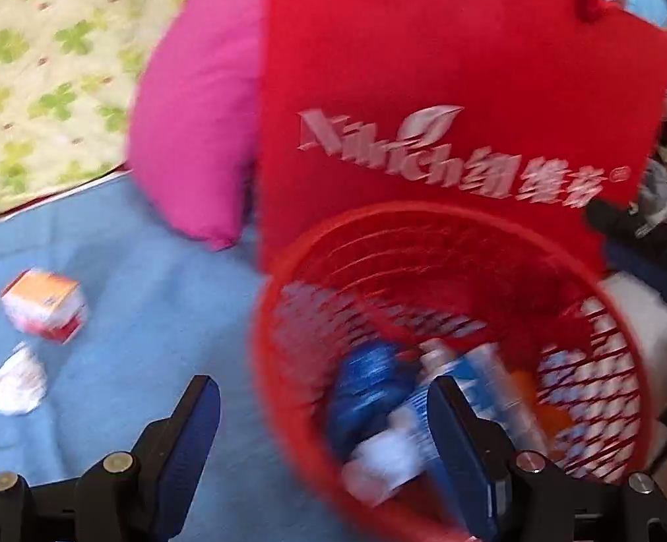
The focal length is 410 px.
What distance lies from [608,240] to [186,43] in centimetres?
53.2

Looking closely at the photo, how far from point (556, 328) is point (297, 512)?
219mm

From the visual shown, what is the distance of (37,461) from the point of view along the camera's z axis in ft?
0.753

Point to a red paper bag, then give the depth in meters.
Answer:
(454, 91), 0.244 meters

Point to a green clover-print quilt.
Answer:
(12,18)

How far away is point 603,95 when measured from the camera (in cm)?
22.5

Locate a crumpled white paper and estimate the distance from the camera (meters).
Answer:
(15, 388), 0.245 meters

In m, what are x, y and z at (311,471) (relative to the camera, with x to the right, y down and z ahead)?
(-0.008, 0.075, 0.139)

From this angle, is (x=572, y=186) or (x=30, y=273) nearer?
(x=572, y=186)

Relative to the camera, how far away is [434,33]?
22.2cm

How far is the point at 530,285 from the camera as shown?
267 mm

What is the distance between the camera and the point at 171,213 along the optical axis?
0.490 meters

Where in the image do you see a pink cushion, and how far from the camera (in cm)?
[196, 117], 42.8 cm

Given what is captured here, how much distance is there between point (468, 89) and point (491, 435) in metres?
0.229

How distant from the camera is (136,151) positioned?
540 mm

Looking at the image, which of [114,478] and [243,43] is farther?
[243,43]

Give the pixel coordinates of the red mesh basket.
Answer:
[295, 355]

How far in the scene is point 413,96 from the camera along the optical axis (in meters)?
0.255

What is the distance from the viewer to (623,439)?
0.172 m

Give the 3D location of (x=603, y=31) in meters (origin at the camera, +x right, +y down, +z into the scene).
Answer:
(0.184, -0.163, 0.193)

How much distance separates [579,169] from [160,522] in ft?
1.081

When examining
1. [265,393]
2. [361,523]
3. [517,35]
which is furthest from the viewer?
[517,35]
